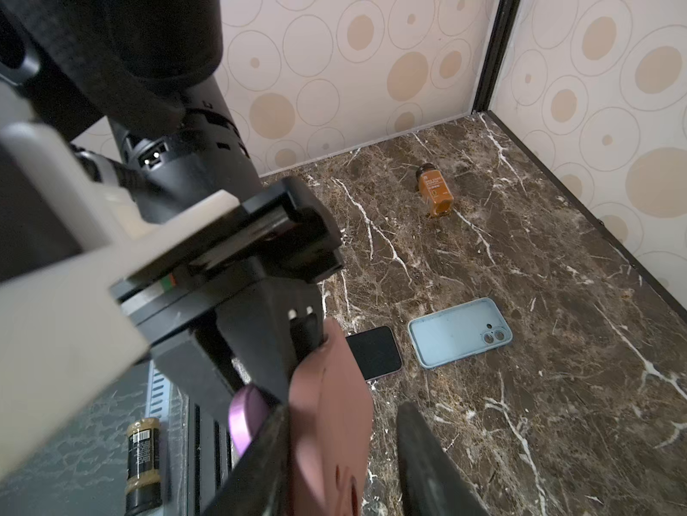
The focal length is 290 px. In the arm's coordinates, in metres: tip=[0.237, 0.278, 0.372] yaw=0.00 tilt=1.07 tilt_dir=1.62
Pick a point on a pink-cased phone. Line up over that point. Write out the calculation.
Pink-cased phone: at (331, 400)
Where the gripper would land: (342, 422)
Error right in the image ≈ -0.004 m
Error up in the image ≈ 0.007 m
Image right, in the arm's axes = (cos(yaw), sin(yaw)) = (cos(0.00), sin(0.00)) = (1.000, 0.000)
Image up, in the arm's axes = (-sin(yaw), cos(yaw)) = (0.000, 1.000)
Move = error right × image right + error up × image up = -0.004 × (1.000, 0.000) + 0.007 × (0.000, 1.000) = (-0.004, 0.007) m
New position = tip + move = (0.237, 0.278) + (-0.004, 0.007) = (0.233, 0.285) m
Distance to move = √((-0.004)² + 0.007²) = 0.008 m
Lined up before the move (within 0.02 m)? 0.008 < 0.02, so yes
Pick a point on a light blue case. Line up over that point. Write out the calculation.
Light blue case: at (460, 332)
Where the gripper would land: (342, 422)
Error right in the image ≈ 0.158 m
Error up in the image ≈ 0.152 m
Image right, in the arm's axes = (cos(yaw), sin(yaw)) = (cos(0.00), sin(0.00)) = (1.000, 0.000)
Image up, in the arm's axes = (-sin(yaw), cos(yaw)) = (0.000, 1.000)
Move = error right × image right + error up × image up = 0.158 × (1.000, 0.000) + 0.152 × (0.000, 1.000) = (0.158, 0.152) m
New position = tip + move = (0.237, 0.278) + (0.158, 0.152) = (0.395, 0.430) m
Distance to move = √(0.158² + 0.152²) = 0.219 m
Lined up before the move (within 0.02 m)? 0.219 ≥ 0.02, so no
